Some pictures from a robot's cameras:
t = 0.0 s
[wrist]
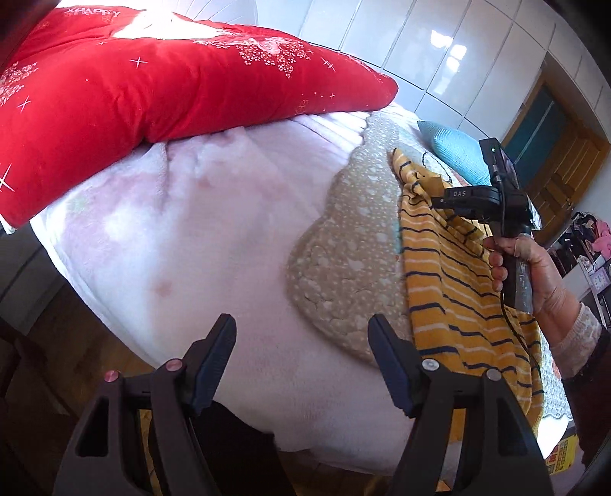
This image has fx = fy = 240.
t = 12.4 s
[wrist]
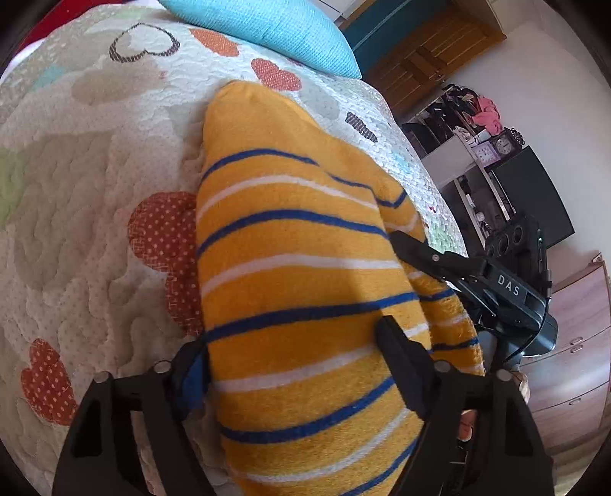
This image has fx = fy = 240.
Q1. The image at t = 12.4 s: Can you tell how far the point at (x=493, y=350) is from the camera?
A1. 130 mm

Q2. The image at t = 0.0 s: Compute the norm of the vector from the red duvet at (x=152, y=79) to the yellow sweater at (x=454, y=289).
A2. 413 mm

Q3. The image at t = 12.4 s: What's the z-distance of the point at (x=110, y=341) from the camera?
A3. 82 mm

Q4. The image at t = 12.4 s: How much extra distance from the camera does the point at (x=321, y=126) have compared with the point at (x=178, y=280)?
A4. 163 mm

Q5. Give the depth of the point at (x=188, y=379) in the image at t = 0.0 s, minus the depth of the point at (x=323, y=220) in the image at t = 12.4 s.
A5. -50 mm

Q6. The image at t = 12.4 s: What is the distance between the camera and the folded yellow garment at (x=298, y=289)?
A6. 94 mm

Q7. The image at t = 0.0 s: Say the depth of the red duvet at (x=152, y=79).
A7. 152 mm

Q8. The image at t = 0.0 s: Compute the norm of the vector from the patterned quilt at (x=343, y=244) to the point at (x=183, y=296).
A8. 154 mm

